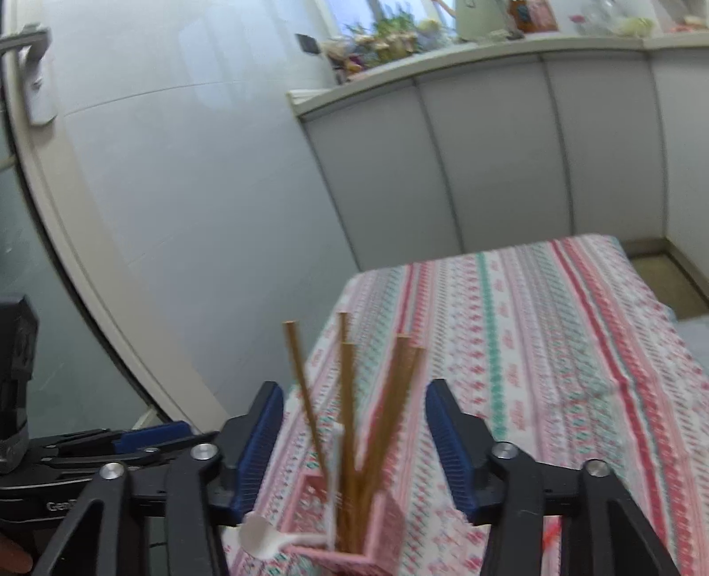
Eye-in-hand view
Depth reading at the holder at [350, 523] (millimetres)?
198 mm
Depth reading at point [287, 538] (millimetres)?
180 mm
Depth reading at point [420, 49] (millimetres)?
1157 mm
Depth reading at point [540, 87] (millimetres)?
681 mm
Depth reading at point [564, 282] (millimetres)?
458 mm
